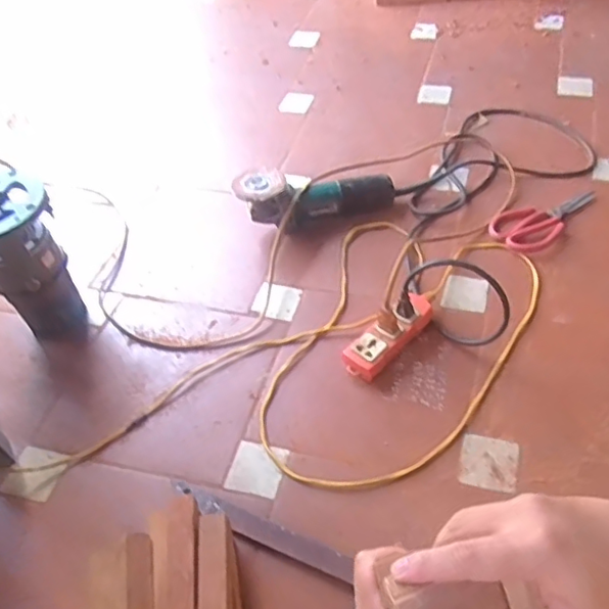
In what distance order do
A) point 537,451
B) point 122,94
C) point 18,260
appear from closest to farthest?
point 537,451
point 18,260
point 122,94

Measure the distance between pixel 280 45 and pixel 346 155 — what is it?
52.3 centimetres

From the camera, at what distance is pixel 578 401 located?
823 millimetres

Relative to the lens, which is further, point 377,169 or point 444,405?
point 377,169

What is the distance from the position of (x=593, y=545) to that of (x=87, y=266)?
102.0 cm

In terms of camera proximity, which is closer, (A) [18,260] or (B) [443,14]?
(A) [18,260]

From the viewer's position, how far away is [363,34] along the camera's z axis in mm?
1681

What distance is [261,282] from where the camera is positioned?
1.044 m

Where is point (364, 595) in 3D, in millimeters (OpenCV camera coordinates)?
(40, 195, 377)

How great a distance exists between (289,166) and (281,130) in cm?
11.7

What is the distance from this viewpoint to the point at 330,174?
1210 mm

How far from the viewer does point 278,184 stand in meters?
1.077

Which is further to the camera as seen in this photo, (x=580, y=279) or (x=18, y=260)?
(x=580, y=279)

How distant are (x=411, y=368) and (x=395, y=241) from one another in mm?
279

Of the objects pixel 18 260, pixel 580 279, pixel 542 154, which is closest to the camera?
pixel 18 260

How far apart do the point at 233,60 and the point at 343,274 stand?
871mm

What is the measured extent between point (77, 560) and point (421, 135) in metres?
1.062

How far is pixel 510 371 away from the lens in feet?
2.849

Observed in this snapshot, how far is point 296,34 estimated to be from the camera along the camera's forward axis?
170.1cm

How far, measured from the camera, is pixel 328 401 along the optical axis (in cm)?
86.9

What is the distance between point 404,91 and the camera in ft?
4.794

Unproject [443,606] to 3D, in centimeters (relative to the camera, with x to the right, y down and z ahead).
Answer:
(7.8, 16.8, 31.0)

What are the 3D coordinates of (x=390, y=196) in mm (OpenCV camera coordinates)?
(164, -199, 1134)
